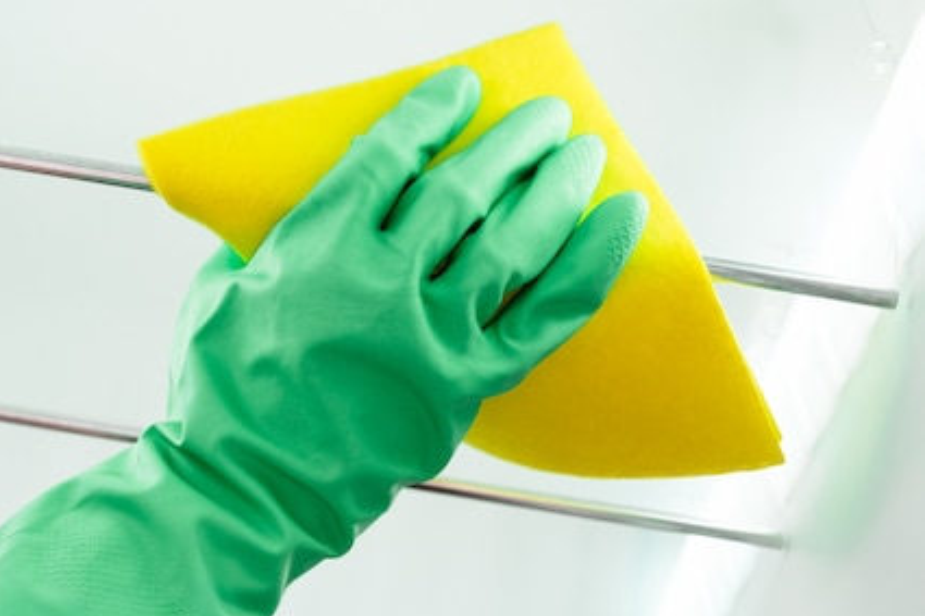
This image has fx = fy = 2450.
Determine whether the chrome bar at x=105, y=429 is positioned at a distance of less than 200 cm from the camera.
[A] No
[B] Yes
B
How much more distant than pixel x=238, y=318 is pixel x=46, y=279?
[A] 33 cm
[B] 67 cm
A
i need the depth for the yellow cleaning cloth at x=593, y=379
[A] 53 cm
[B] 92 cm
B
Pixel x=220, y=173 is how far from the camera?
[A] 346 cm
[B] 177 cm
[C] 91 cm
C
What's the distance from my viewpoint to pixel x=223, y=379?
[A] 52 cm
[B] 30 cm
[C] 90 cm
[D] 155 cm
C
